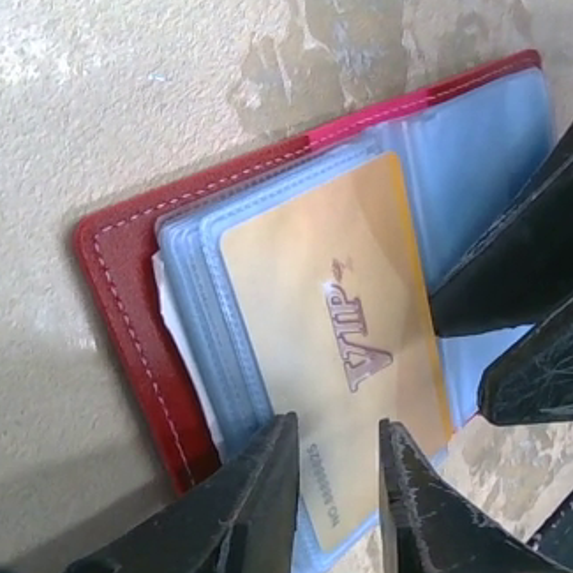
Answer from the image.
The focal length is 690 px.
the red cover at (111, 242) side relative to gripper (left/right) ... left
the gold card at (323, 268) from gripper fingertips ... 36 mm
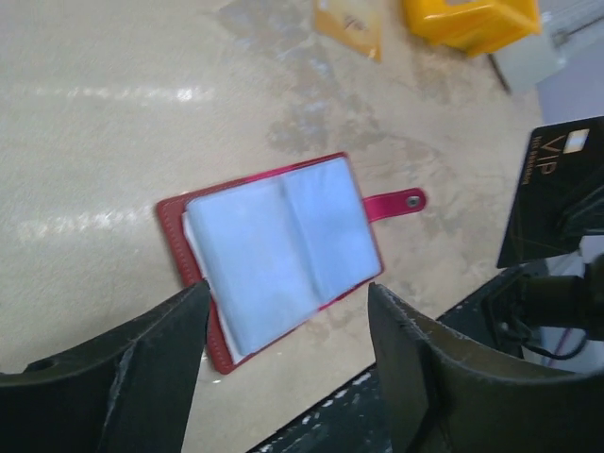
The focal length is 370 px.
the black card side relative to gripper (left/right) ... right
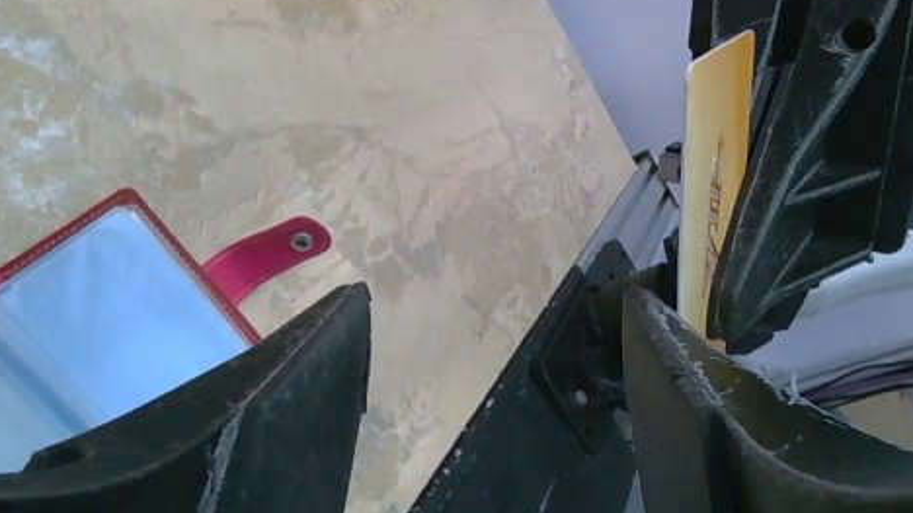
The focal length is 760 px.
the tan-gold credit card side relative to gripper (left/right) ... right
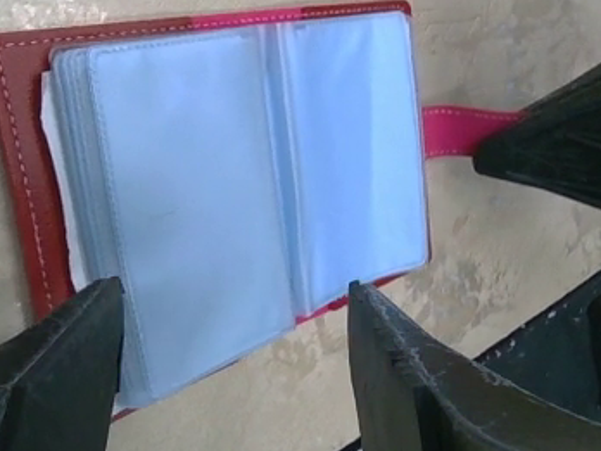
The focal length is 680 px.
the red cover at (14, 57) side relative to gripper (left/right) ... left
